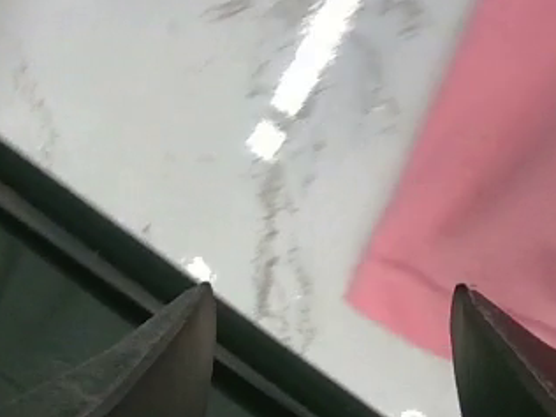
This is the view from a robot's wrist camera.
As seen in the photo, which lies farther from the camera: the spot at [361, 402] or the spot at [463, 324]? -> spot at [361, 402]
Does the spot at [410, 115] sit beyond the 300 millimeters mark from the camera? True or false? -> False.
What's the depth to the spot at [247, 324] (mm)? Leave out the unit. -> 268
